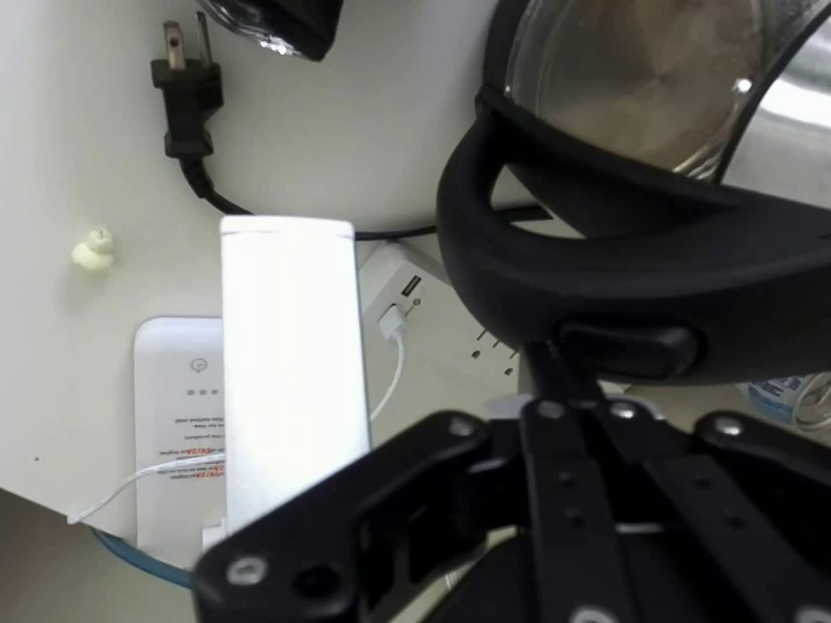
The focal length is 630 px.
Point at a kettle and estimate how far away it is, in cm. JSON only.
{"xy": [740, 135], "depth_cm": 17.5}
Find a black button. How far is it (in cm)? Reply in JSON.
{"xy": [628, 351], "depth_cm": 16.4}
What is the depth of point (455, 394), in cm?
38.5
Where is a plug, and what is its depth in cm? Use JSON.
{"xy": [186, 76], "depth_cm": 26.0}
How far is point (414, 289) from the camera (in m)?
0.34
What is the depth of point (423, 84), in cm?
30.4
